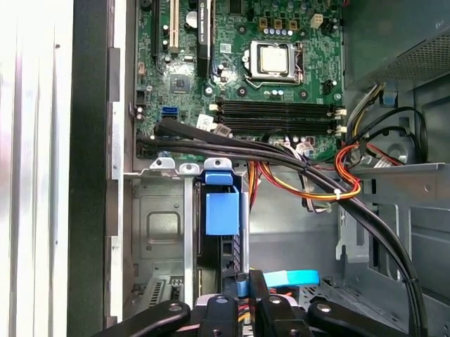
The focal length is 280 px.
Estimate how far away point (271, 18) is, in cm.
33.2
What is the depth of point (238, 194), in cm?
17.6
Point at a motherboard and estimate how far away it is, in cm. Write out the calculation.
Pixel: (242, 69)
Opposite edges: (136, 80), (341, 80)
Span in the image = 341 - 136 = 205 px
Actual span ≈ 24.5 cm
Distance = focal length · actual span / span in the image = 280 · 24.5 / 205 = 33.5 cm
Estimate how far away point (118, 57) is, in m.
0.159
